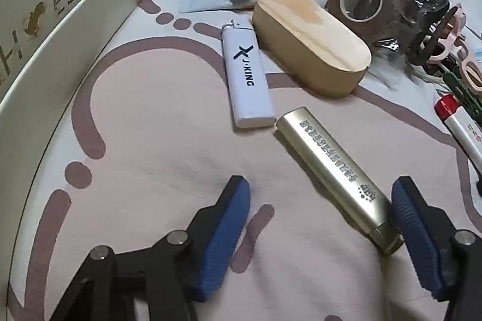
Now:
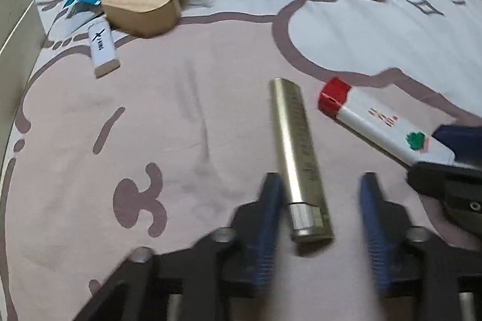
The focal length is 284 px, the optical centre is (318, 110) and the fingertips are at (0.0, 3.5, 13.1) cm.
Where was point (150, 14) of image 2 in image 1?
[337, 73]
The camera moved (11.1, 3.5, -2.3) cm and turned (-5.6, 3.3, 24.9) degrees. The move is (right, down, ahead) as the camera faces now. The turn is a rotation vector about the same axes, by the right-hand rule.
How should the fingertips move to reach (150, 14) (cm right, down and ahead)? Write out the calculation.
In image 1: (337, 73)
Lens distortion: too large to triangulate
Depth by eye ≈ 17.1 cm
Right of the camera ≈ -12.1 cm
Down from the camera ≈ -6.9 cm
From the fingertips = (right, down, depth) - fingertips = (-12.1, -6.9, 17.1) - (0.0, 3.5, 13.1) = (-12.1, -10.4, 4.0) cm
Between the fingers? no
